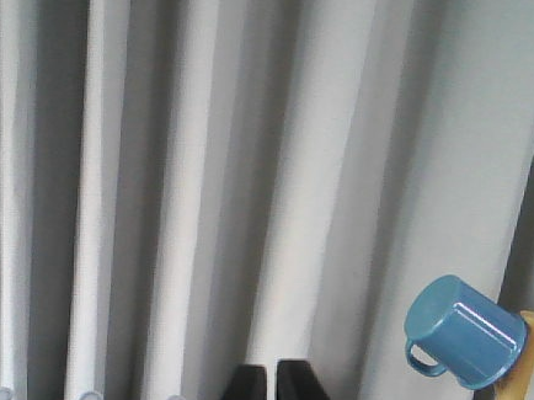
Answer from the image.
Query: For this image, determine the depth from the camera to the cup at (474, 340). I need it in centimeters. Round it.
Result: Its depth is about 47 cm.
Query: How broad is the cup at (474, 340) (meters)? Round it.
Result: Looks like 0.09 m.
